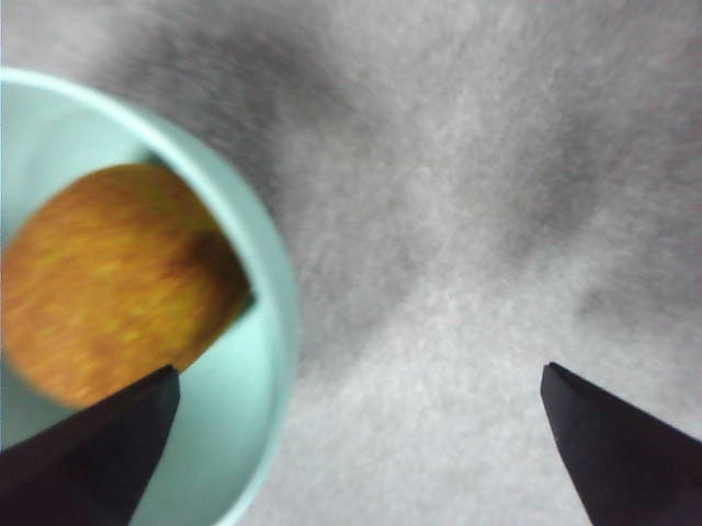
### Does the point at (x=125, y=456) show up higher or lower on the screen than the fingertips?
lower

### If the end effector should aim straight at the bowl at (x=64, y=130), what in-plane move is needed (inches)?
left: 3.1 and up: 2.3

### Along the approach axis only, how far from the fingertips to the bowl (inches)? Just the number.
1.1

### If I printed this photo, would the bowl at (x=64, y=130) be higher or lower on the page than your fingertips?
higher

